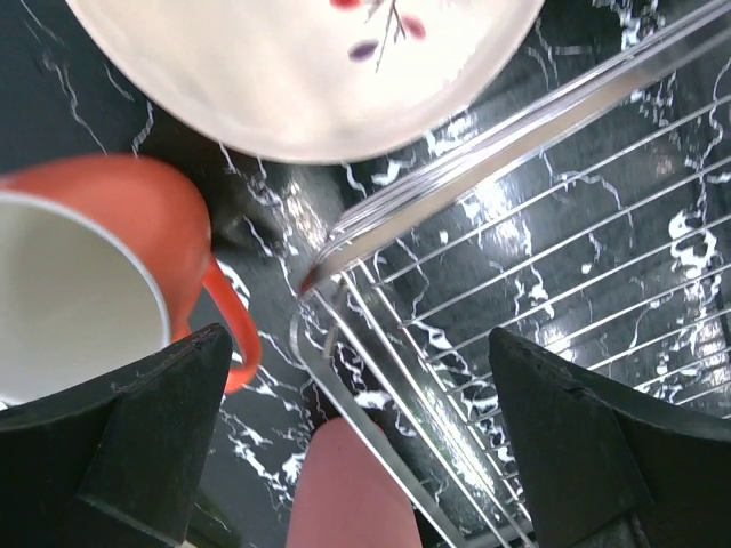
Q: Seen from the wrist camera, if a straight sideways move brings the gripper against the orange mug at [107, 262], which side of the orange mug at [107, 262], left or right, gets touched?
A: right
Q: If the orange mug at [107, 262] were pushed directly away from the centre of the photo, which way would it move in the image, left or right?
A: left
